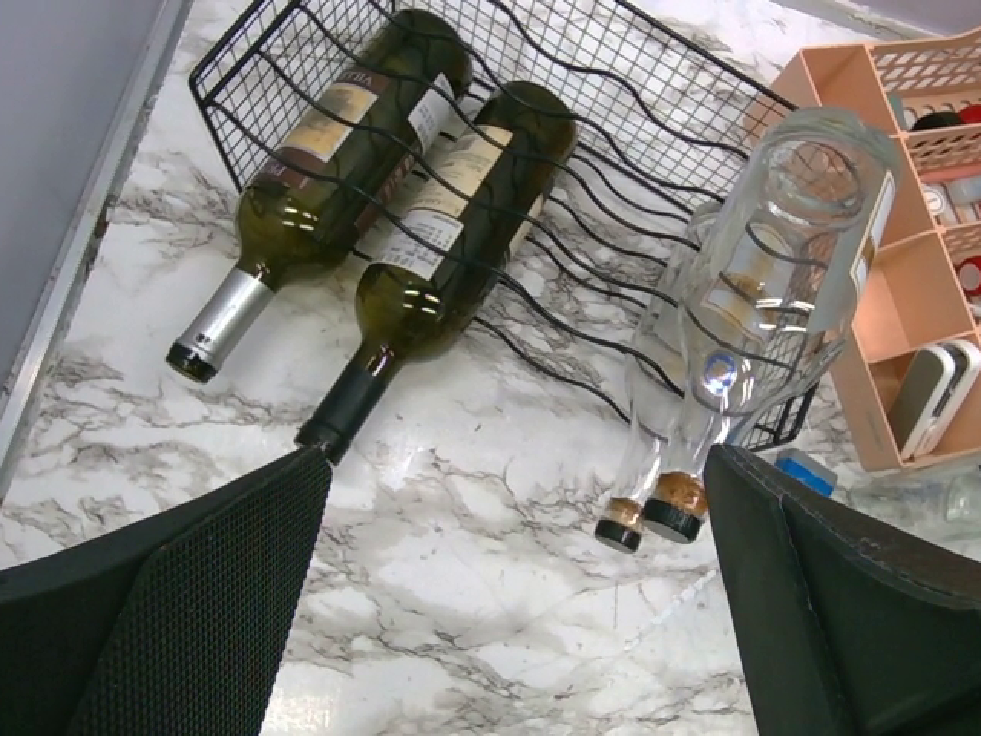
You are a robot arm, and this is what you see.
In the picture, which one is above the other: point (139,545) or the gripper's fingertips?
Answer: the gripper's fingertips
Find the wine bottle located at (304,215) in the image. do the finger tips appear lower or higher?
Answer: lower
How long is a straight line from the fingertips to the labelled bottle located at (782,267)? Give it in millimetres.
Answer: 246 mm
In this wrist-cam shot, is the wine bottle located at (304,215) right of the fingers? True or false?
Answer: false
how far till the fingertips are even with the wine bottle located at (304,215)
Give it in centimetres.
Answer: 25.3 cm
